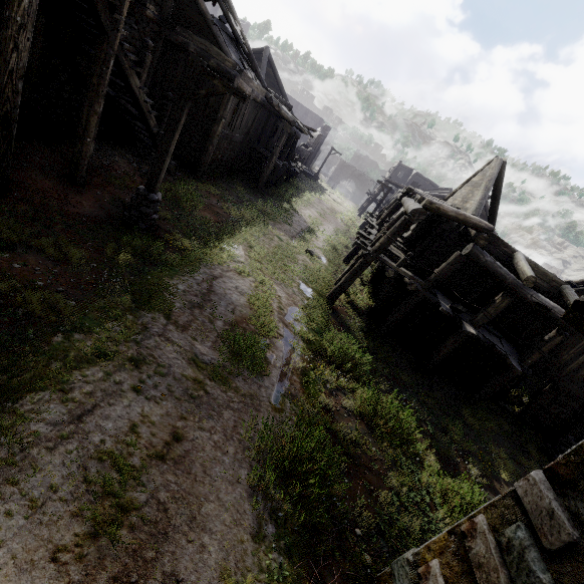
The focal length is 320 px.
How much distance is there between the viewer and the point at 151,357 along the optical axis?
5.80 meters

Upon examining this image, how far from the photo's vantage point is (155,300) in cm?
723

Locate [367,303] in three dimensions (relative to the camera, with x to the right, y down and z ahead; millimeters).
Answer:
(3833, 570, 16101)

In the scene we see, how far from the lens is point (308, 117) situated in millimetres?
57643

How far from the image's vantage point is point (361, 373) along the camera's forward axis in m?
10.3

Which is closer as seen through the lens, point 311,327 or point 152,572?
point 152,572

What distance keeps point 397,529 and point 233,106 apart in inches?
720

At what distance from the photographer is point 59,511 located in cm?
346

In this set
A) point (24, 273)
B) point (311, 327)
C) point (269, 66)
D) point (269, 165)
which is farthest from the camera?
point (269, 66)

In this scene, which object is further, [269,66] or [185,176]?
[269,66]

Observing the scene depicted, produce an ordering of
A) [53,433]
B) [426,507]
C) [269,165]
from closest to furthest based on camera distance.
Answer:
[53,433] < [426,507] < [269,165]

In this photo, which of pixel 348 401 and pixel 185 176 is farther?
pixel 185 176

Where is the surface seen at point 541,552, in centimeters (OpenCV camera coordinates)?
(246, 257, 313)

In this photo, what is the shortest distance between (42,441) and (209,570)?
2.48 m

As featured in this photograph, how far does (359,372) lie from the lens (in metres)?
9.68

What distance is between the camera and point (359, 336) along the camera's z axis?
493 inches

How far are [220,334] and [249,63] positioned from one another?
1693cm

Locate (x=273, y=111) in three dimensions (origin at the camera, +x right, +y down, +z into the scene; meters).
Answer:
(-1.26, -12.51, 22.25)

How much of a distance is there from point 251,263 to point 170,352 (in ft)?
19.6

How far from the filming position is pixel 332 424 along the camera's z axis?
23.7 ft

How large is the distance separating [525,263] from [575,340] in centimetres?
463

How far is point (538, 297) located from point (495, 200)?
8433mm

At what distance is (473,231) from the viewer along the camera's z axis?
38.7 ft
